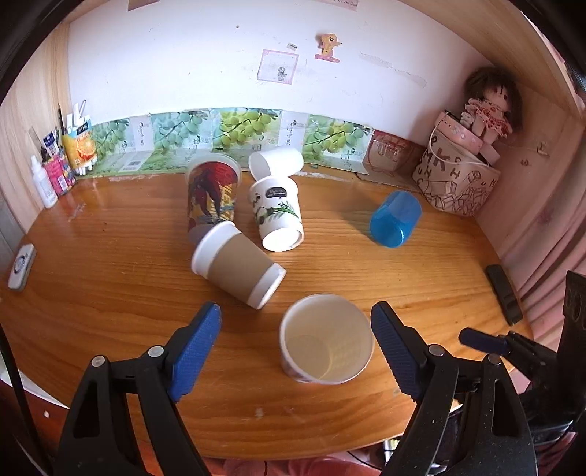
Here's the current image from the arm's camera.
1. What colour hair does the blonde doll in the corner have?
The doll isn't blonde; its hair is dark.
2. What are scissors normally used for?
Scissors are normally used for cutting things such as paper or fabric.
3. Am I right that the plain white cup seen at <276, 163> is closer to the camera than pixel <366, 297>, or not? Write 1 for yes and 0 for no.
0
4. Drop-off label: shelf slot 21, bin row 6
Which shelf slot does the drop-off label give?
Shelf slot 21
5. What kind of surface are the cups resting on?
They are resting on a shiny brown wooden table.
